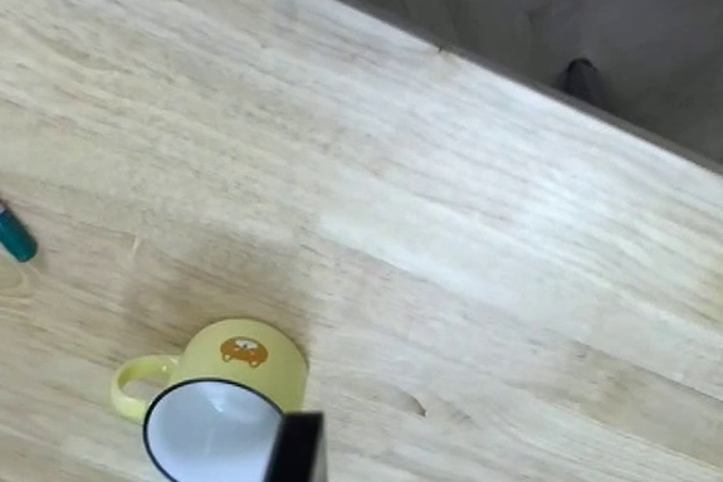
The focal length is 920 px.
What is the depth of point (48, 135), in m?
0.56
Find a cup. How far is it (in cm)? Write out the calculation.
Position in the image: (235, 375)
Opposite edges: (166, 476), (242, 318)
Size in pixels = √((242 − 166)² + (476 − 318)²) = 175 px
True size ≈ 11.1 cm
Distance = focal length × true size / size in pixels = 920 × 11.1 / 175 = 58.4 cm
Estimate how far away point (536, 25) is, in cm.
118.2
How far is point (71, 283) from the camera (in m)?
0.61
